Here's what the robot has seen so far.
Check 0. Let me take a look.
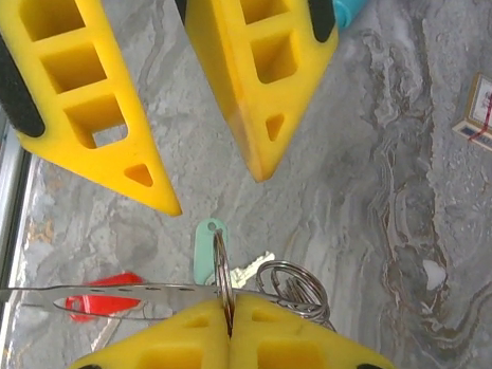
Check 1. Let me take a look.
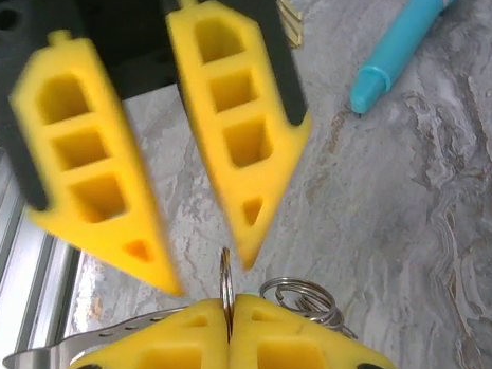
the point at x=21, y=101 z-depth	8.7 centimetres
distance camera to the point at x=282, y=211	31.9 centimetres
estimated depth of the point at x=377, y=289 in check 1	29.3 centimetres
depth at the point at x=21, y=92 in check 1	8.7 centimetres
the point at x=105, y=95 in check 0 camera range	8.3 centimetres
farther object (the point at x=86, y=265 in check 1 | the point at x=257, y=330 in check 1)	the point at x=86, y=265 in check 1
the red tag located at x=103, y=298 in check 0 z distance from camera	25.8 centimetres
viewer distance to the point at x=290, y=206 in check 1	32.1 centimetres
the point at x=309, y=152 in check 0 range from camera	32.9 centimetres
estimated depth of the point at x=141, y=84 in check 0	31.7 centimetres
